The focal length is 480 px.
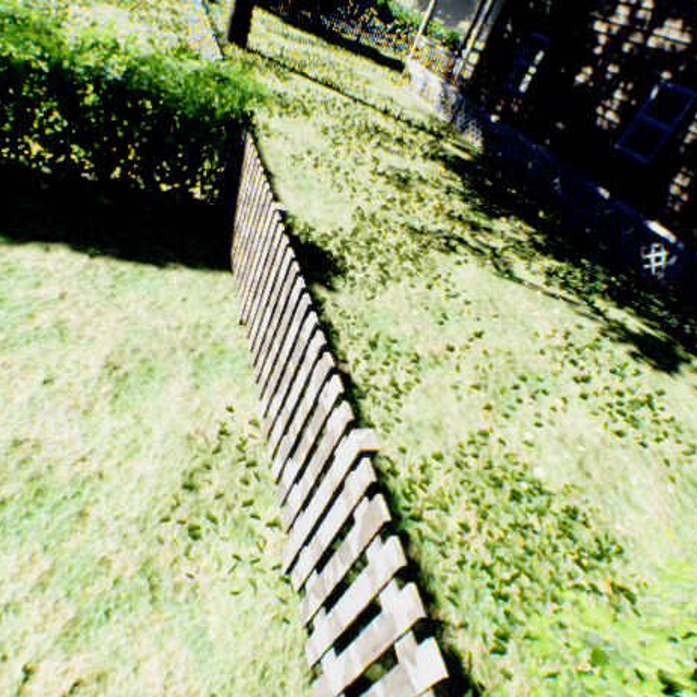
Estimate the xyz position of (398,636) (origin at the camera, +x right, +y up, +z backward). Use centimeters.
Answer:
(19, -116, -213)

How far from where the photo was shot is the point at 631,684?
1537mm

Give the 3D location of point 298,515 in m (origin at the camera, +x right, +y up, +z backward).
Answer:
(-0.34, -1.07, -3.24)

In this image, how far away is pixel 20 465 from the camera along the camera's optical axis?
10.3ft

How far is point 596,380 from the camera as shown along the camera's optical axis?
6.93 m

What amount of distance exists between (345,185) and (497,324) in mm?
4090

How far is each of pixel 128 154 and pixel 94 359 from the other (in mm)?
2589

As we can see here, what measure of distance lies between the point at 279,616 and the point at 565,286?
26.1ft

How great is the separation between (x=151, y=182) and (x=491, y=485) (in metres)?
4.96

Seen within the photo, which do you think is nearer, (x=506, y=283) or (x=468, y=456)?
(x=468, y=456)

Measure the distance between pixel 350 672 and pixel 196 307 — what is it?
3548 mm

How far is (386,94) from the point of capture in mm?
18096

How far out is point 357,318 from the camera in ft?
19.4

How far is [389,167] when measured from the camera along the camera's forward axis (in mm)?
10979

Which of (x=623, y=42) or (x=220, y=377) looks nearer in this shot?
(x=220, y=377)

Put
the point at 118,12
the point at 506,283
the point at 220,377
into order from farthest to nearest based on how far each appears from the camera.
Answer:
1. the point at 118,12
2. the point at 506,283
3. the point at 220,377

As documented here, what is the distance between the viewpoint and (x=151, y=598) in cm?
294

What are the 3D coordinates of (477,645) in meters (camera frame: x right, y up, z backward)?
(0.85, -1.97, -3.56)

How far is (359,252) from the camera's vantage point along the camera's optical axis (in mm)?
7118

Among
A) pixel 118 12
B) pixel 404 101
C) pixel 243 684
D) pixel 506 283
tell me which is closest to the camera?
pixel 243 684

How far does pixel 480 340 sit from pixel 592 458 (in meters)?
1.84

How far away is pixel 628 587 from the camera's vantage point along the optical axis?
14.4 ft
